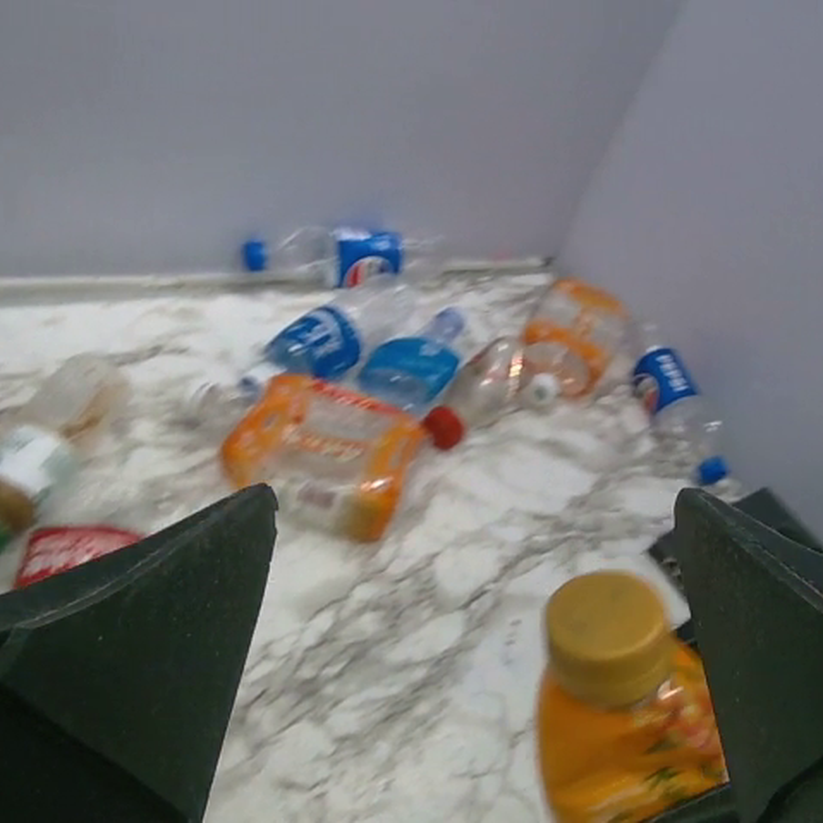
> If this photo were printed on thin paper, held up to a light and viewed from the back, on which side would the gold cap seen at 610,646 be: right or left?
left
> If this photo were rotated 90 degrees counterclockwise, would the orange juice bottle seen at 626,720 end up nearer the bottom or top?
top
> Which half of the photo could be discarded by mistake without losing the orange juice bottle seen at 626,720, right or left?
left
